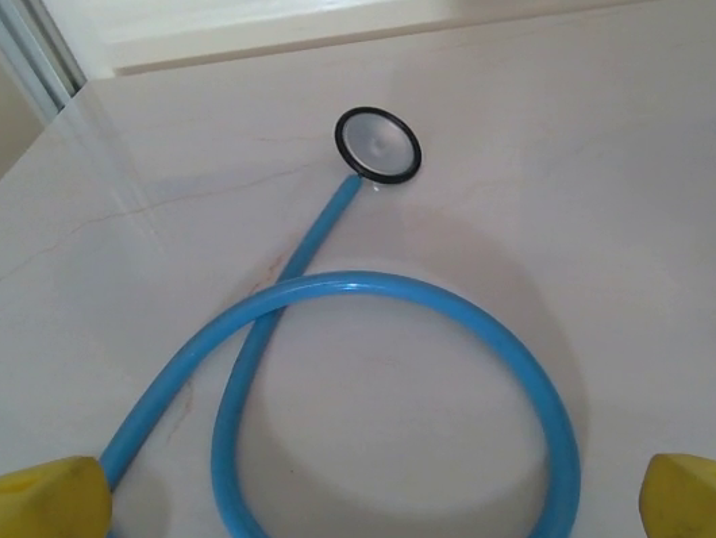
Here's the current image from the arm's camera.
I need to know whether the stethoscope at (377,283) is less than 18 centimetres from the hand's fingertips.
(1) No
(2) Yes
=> 2
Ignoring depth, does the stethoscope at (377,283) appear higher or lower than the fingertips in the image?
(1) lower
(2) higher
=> 2
